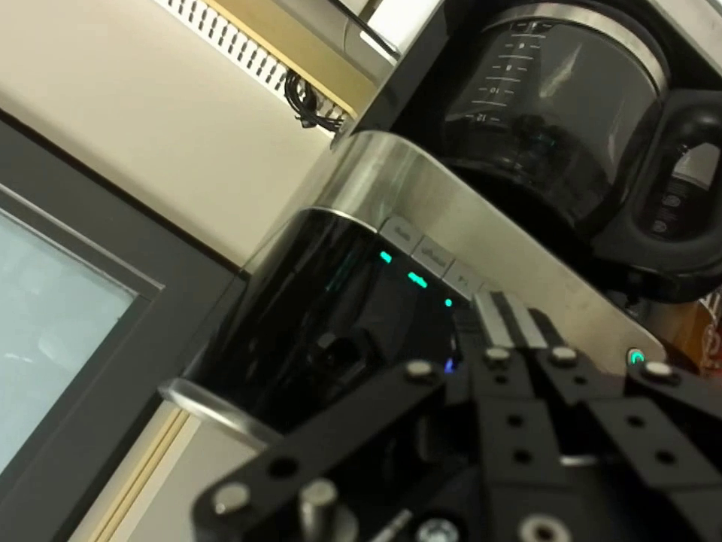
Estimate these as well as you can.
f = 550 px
| the point at [462, 207] depth estimate | 22.9 cm |
| true distance the point at [224, 208] to the point at [168, 327] | 13.7 cm |
| closer to camera (the point at [137, 378] vs the point at [308, 481]) | The point at [308, 481] |
| the point at [168, 327] depth | 56.7 cm |
| estimated depth of the point at [224, 208] | 60.7 cm |
| lens-to-point at [20, 123] distance | 54.7 cm |
| the point at [160, 160] camera distance | 59.0 cm |
